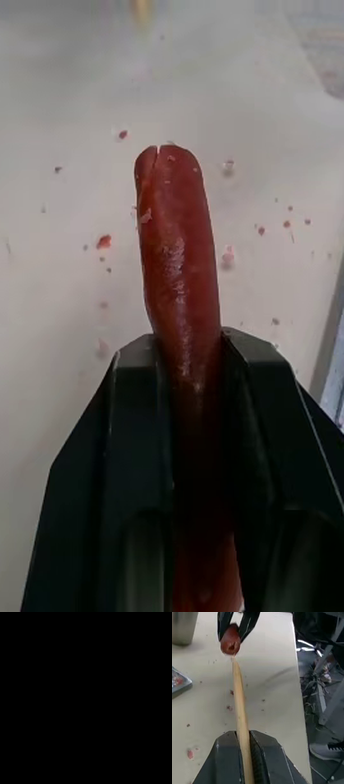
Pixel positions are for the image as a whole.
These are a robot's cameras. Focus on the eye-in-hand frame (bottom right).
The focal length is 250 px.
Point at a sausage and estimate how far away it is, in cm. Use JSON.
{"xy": [230, 641], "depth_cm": 24.3}
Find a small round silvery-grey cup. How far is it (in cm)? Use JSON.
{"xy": [180, 613], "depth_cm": 39.8}
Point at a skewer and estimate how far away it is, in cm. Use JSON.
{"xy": [240, 713], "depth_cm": 10.9}
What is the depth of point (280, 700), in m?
0.362
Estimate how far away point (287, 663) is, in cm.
47.4
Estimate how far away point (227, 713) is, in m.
0.314
